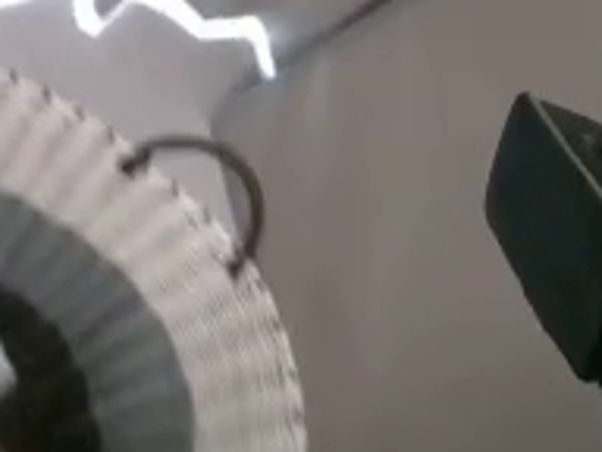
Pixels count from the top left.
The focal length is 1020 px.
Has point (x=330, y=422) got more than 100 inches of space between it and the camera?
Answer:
No.
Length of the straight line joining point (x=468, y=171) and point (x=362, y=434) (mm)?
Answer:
Somewhere around 394 millimeters.
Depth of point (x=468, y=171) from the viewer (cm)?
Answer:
Depth: 145.9 centimeters.
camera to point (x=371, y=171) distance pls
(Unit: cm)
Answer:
155.6 centimeters from the camera.
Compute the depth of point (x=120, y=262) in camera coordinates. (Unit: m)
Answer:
Roughly 1.009 meters from the viewpoint.
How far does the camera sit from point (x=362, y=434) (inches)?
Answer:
Maybe 59.4 inches.
